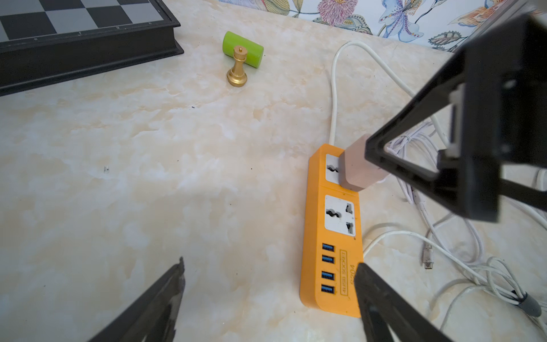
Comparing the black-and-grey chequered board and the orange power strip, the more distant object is the black-and-grey chequered board.
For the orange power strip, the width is 5 cm.
